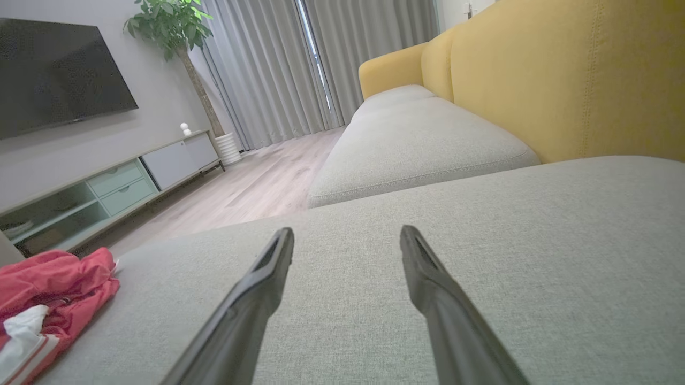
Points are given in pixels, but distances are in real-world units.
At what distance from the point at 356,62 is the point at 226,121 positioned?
1952 mm

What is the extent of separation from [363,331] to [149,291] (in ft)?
1.08

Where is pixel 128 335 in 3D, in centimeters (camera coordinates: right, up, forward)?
(-24.9, -14.2, 29.7)

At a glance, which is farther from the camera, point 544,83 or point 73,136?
point 73,136

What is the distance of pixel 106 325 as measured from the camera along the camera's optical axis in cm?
32.6

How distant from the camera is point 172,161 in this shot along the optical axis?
2.35m

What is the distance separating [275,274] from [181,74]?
3.90 meters

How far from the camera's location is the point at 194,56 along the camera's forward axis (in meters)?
3.31

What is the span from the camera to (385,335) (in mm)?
210

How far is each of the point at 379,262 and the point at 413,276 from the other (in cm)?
20.2

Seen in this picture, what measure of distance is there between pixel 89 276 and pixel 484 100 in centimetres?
114.6

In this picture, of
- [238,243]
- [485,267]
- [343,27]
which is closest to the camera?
[485,267]

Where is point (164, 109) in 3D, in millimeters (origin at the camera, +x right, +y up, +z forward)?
(-1901, 1116, 2762)

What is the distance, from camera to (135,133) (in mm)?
2423

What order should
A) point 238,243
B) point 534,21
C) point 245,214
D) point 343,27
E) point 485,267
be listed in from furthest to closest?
1. point 343,27
2. point 245,214
3. point 534,21
4. point 238,243
5. point 485,267

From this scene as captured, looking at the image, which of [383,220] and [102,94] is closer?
[383,220]

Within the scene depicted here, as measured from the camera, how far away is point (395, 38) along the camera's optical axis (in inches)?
121.21

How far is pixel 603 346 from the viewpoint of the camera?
162 mm

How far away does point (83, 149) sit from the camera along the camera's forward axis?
78.43 inches

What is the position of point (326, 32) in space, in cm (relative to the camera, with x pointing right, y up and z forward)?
(-19.7, 219.9, 315.1)

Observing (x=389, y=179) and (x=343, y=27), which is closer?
(x=389, y=179)

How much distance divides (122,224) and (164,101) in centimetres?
140.0

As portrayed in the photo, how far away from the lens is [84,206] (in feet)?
5.50
